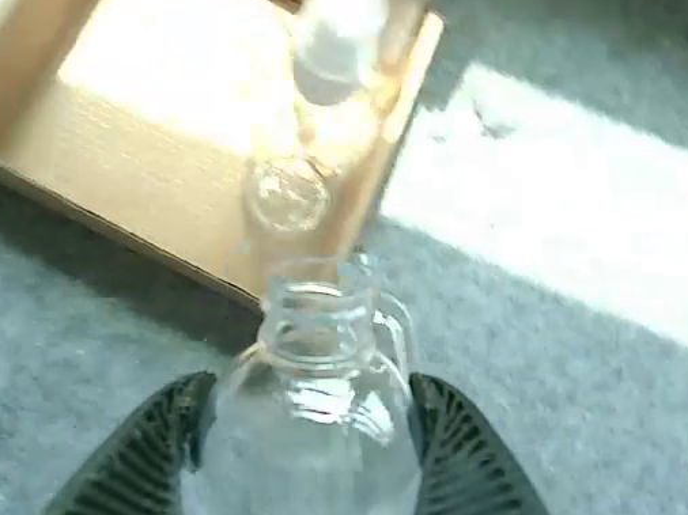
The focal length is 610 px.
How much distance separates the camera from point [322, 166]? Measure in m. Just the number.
0.29
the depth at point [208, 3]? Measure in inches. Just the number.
12
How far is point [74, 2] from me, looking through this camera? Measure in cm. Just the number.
27
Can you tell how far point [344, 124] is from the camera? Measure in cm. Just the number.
30
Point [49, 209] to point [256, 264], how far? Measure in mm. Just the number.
89
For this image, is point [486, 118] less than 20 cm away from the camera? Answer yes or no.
No
